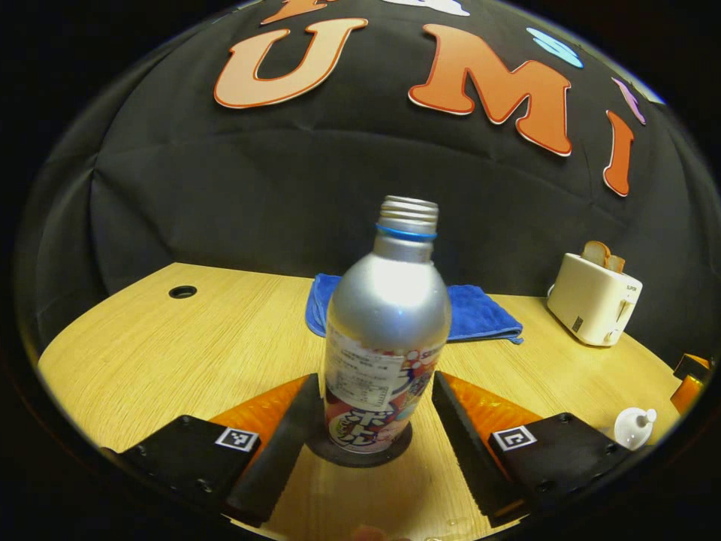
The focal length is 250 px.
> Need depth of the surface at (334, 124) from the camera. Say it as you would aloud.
three hundred thirty-three millimetres
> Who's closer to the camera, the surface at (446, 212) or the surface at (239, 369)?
the surface at (239, 369)
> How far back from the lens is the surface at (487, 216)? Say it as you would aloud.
three hundred ninety-nine millimetres
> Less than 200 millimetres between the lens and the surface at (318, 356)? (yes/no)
no
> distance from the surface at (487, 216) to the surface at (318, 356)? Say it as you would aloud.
three hundred ninety-five millimetres
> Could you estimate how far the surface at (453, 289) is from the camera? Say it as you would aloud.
four hundred fifty millimetres
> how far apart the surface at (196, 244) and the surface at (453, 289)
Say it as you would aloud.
five hundred forty millimetres
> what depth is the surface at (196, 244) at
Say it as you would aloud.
four hundred sixteen millimetres
